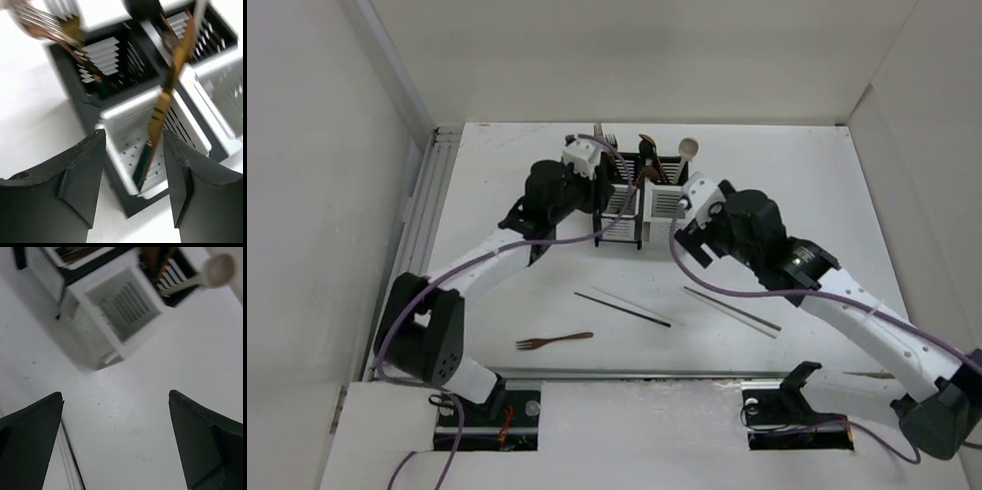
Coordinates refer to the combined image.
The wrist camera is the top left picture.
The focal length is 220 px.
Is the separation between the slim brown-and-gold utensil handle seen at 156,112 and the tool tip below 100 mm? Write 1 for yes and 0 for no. 1
